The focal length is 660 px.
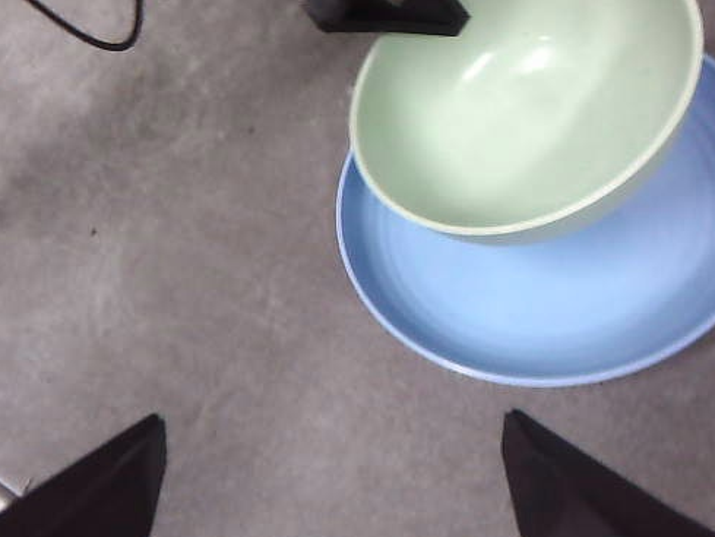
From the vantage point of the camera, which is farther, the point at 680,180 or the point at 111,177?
the point at 111,177

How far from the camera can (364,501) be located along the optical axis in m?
0.307

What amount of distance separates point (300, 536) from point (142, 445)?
0.737 ft

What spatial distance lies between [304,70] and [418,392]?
0.225m

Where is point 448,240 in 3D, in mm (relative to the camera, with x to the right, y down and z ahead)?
(47, -15, 347)

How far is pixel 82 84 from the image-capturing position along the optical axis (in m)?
0.486

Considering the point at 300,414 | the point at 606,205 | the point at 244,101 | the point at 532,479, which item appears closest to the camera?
the point at 532,479

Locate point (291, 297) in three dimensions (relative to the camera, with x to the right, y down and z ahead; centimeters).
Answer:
(-3.6, 1.6, 36.2)

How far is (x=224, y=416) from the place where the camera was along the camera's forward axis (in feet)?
1.130

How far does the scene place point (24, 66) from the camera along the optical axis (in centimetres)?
51.5

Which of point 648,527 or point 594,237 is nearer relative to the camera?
point 648,527

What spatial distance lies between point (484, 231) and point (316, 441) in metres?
0.138

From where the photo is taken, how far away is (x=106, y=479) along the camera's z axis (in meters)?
0.094

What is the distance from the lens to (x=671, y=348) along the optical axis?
0.912 ft

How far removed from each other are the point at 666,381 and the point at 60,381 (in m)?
0.322

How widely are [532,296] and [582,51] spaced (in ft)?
0.377

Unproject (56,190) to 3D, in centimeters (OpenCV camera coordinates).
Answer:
(-20.7, -5.3, 44.8)

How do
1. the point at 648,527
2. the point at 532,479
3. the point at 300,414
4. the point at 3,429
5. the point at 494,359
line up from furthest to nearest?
the point at 3,429 → the point at 300,414 → the point at 494,359 → the point at 532,479 → the point at 648,527

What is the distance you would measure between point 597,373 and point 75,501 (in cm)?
24.0

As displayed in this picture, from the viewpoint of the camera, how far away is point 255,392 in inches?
13.58

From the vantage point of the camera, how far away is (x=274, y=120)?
1.366 feet

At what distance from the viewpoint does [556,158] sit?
306mm

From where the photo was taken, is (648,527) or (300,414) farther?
(300,414)
